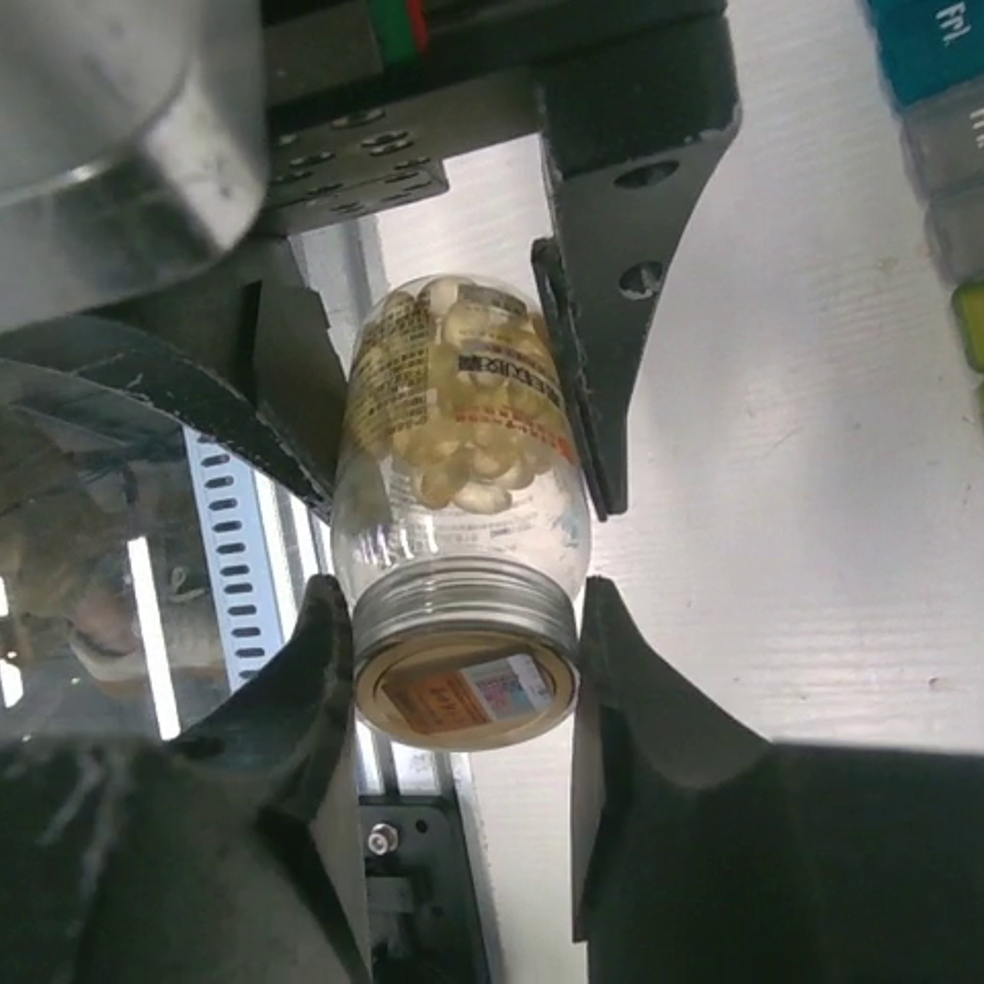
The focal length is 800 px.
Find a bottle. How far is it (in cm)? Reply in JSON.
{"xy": [458, 507], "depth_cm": 13.5}
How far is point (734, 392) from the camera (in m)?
0.292
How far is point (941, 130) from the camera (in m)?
0.240
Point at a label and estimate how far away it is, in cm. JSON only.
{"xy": [517, 677], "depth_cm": 9.5}
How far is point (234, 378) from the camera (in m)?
0.133
